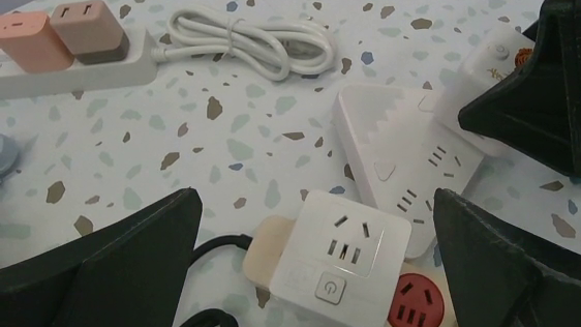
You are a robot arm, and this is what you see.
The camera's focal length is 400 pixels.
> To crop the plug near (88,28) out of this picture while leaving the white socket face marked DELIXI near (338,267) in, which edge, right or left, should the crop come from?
left
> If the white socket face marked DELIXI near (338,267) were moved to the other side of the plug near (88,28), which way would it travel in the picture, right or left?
left
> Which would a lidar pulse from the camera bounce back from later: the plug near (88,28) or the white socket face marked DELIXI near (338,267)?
the plug
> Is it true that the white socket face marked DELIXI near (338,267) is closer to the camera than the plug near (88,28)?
yes
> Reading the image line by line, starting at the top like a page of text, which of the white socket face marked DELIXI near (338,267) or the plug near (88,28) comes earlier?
the plug
